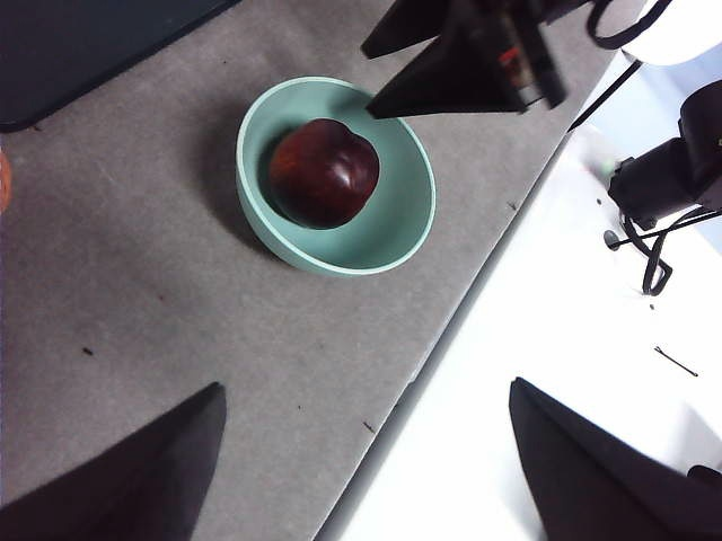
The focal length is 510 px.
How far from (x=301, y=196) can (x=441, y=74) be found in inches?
3.86

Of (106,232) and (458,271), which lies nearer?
(106,232)

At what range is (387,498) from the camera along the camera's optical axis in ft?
0.991

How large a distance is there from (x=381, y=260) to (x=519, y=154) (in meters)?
0.211

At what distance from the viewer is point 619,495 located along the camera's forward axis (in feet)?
0.252

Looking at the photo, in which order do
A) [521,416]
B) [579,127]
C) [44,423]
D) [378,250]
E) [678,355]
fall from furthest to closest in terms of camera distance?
[579,127] > [678,355] > [378,250] > [44,423] > [521,416]

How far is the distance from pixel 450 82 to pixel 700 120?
266 mm

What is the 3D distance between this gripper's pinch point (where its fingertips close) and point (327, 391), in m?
0.188

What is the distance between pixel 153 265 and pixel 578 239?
0.342 metres

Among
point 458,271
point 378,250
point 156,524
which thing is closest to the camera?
point 156,524

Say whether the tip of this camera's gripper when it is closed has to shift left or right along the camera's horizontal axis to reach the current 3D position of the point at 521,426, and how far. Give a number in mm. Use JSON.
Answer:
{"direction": "right", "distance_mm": 32}

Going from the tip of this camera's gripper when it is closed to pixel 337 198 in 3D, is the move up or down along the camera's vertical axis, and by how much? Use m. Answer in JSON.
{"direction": "up", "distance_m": 0.070}

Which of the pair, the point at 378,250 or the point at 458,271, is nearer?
the point at 378,250

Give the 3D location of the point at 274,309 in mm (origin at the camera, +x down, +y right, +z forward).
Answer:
(23, -56, 304)

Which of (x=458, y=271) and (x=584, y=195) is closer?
(x=458, y=271)

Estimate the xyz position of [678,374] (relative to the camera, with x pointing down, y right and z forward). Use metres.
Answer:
(0.092, 0.273, 0.455)

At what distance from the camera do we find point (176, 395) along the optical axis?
26.7 cm

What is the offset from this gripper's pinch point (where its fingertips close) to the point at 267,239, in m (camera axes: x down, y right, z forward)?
(-0.047, -0.056, 0.153)

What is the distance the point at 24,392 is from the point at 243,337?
0.342 feet

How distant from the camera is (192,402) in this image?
10.8 cm

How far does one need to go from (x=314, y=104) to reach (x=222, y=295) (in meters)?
0.129

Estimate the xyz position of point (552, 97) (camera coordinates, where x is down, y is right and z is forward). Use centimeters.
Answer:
(-8.4, 8.8, 24.8)

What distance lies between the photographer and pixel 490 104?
258 millimetres

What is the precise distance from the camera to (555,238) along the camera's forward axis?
1.423 feet

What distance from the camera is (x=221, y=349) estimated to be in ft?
0.930

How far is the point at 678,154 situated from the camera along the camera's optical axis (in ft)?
1.407

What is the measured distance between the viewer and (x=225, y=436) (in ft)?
0.892
